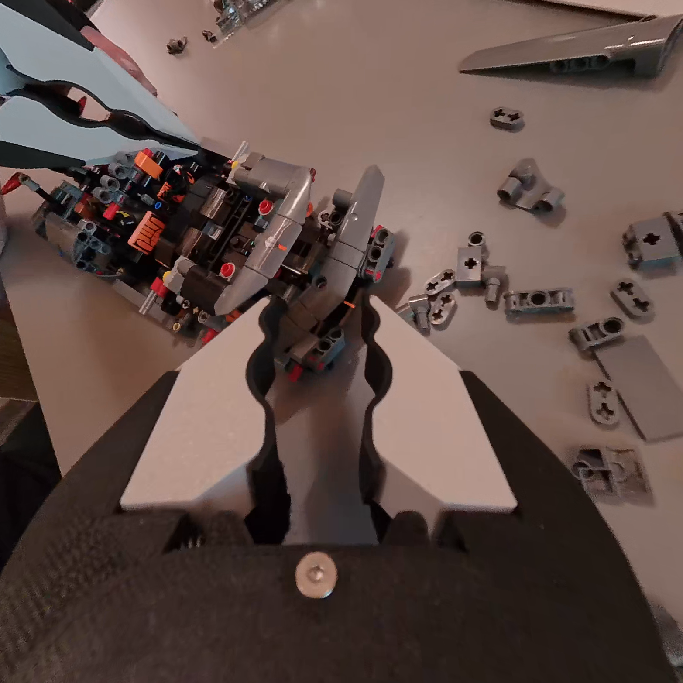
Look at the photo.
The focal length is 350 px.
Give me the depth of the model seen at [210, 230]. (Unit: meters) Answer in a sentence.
The distance between the lens and the model seen at [210, 230] is 0.177 meters.
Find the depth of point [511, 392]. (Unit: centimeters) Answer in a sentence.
Point [511, 392] has a depth from the camera of 14.1 centimeters.
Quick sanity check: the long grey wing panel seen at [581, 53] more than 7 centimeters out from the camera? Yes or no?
yes
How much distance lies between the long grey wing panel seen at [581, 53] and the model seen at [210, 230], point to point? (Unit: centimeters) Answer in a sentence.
Measured point to point, the long grey wing panel seen at [581, 53] and the model seen at [210, 230] are 18.6 centimeters apart.
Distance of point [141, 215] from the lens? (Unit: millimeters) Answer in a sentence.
Point [141, 215] is at a depth of 214 millimeters.
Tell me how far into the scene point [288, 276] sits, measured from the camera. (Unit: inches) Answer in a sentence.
The estimated depth of point [288, 276] from the camera is 6.0 inches.
